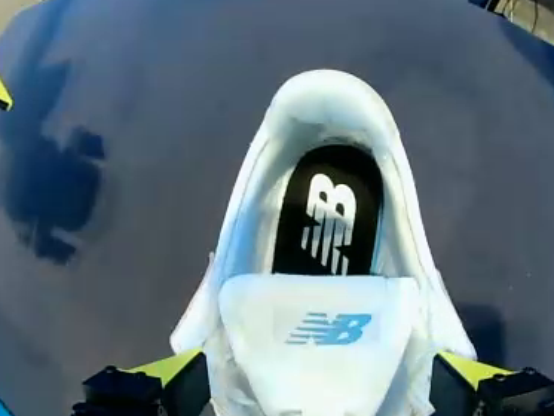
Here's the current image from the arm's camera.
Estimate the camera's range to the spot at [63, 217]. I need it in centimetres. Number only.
26.4
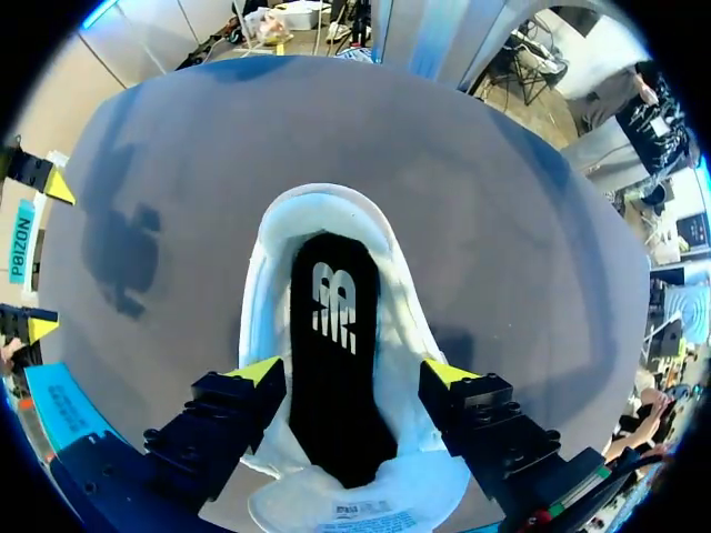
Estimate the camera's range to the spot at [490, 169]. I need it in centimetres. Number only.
21.2
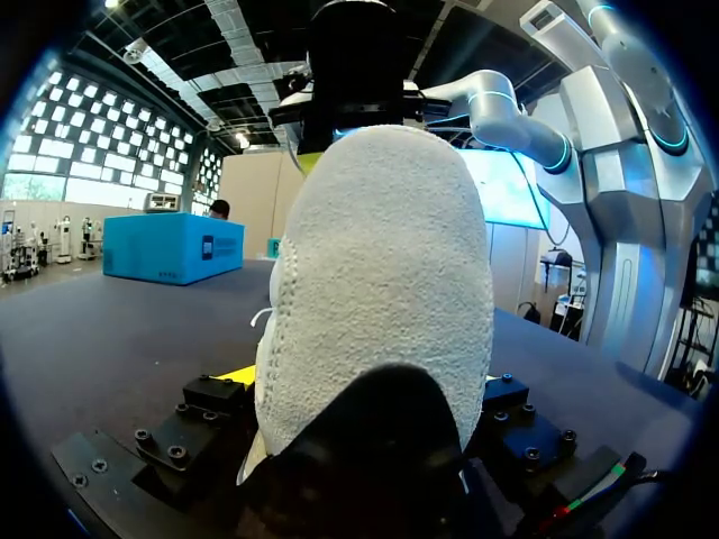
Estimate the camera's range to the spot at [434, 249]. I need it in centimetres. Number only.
6.2
